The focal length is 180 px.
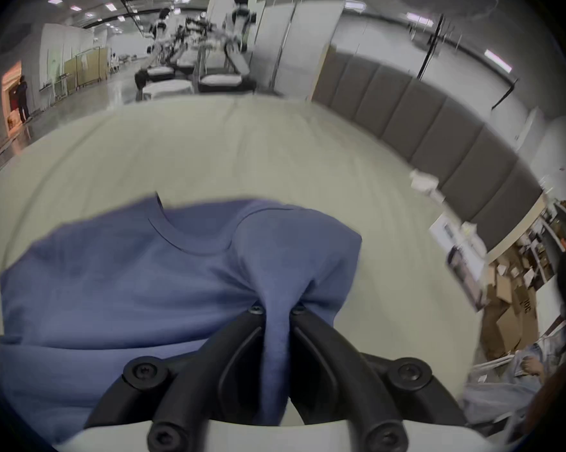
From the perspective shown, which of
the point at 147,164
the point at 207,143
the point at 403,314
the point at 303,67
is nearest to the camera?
the point at 403,314

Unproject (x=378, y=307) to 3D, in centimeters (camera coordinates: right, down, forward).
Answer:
(11.5, 9.9, 18.8)

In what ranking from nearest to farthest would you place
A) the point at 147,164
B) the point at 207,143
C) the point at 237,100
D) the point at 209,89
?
the point at 147,164 < the point at 207,143 < the point at 237,100 < the point at 209,89

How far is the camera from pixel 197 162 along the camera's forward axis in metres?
0.265

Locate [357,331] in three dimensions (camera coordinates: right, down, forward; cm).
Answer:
(7.9, 11.2, 16.3)

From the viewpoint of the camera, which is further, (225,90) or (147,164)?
(225,90)

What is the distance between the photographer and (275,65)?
2219 mm

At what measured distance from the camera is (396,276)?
0.744ft

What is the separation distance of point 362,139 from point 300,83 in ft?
7.408

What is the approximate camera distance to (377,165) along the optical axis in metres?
0.453

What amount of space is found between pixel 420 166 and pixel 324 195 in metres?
0.532

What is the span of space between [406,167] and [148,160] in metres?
0.739

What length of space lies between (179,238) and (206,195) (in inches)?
3.84

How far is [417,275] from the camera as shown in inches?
9.42

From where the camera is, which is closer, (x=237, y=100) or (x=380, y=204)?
(x=380, y=204)

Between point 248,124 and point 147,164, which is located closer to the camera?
point 147,164

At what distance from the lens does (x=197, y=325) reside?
4.25 inches

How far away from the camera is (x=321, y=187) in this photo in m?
0.306

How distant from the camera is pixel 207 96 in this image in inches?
20.79

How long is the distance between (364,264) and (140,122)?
0.562m

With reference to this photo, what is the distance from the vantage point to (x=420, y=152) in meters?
0.513

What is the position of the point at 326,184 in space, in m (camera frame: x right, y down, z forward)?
(0.077, -0.074, 0.316)

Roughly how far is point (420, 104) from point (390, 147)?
0.221 m
